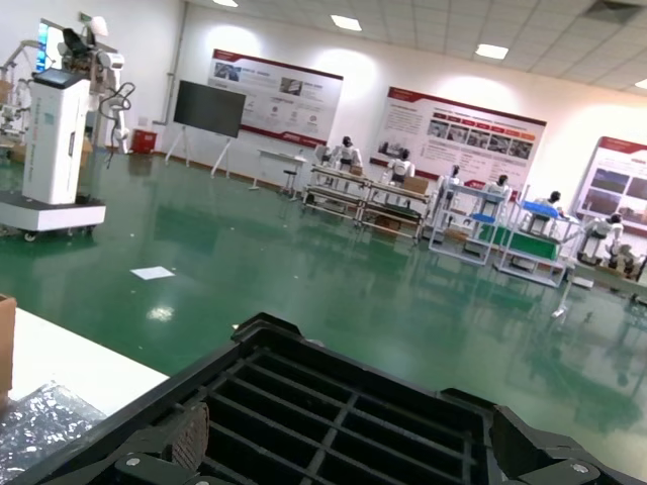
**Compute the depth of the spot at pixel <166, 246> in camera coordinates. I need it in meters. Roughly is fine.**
3.39 meters

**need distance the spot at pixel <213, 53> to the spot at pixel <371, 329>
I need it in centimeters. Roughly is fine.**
672 centimeters

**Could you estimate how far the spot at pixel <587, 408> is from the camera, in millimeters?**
2578 millimeters

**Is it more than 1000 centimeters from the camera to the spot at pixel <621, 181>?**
no

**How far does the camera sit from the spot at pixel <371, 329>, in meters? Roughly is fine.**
2.84 meters

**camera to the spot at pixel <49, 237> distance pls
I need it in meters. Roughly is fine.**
2.90 meters

